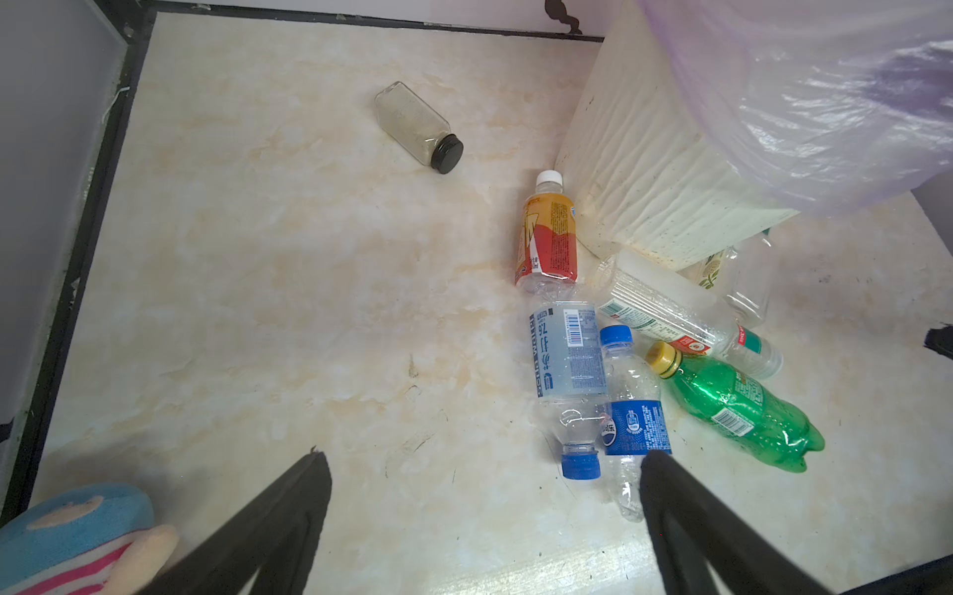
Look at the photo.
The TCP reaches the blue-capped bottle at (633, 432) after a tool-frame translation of 0.130 metres to the right, 0.142 metres down and 0.137 metres forward.
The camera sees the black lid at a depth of 0.372 metres.
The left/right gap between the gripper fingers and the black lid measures 0.035 metres to the left.
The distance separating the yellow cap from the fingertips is 0.285 metres.
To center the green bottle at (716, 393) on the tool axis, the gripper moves 0.218 metres to the right and 0.133 metres down.
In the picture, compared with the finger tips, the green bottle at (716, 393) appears higher.
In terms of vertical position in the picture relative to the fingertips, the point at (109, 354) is further up.
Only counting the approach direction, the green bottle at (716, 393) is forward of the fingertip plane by 0.170 metres.
